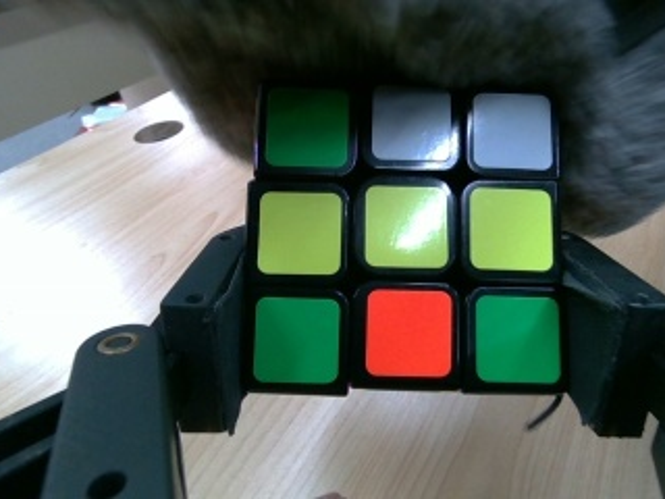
I'd like to know the distance between the cube at (406, 240) and the surface at (185, 163).
346 millimeters or so.
I'd like to know the distance between the surface at (339, 169) and the surface at (221, 321).
35 millimeters or so.
I'd like to know the distance between the surface at (456, 406) and the surface at (659, 40).
147 millimeters or so.
